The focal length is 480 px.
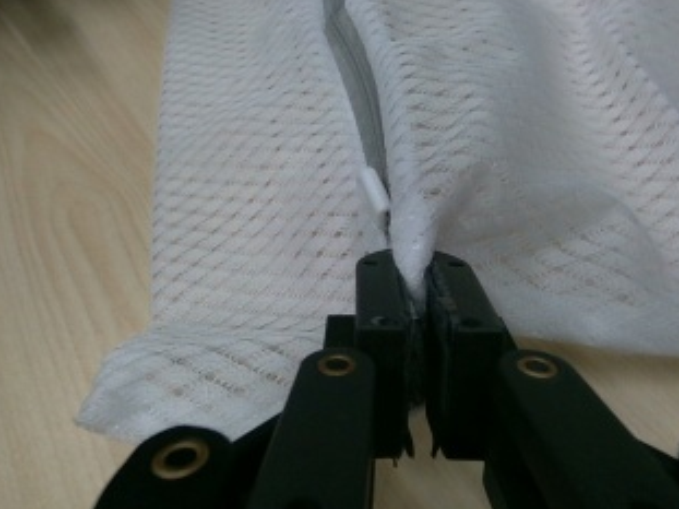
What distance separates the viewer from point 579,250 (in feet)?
0.386

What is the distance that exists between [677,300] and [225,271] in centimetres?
11.5

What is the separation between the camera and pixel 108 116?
0.646ft

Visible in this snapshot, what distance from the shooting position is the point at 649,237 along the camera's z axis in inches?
4.68

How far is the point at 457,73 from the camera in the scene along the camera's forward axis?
0.158m

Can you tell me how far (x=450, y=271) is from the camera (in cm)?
9.1

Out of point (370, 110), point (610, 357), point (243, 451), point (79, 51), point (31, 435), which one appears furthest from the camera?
point (79, 51)

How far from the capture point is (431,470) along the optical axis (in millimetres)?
105

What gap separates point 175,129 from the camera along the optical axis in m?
0.185

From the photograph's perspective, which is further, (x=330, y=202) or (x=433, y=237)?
(x=330, y=202)

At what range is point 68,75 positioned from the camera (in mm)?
216

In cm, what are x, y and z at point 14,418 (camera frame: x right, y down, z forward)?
(-8.9, 4.5, 13.4)

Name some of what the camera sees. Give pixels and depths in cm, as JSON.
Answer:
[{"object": "zipper", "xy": [350, 66], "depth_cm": 17.2}]

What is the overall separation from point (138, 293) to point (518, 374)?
0.121 metres

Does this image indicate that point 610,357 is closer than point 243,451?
No

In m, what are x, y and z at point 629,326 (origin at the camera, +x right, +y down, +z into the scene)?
(0.063, 0.016, 0.100)

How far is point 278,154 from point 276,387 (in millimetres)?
88
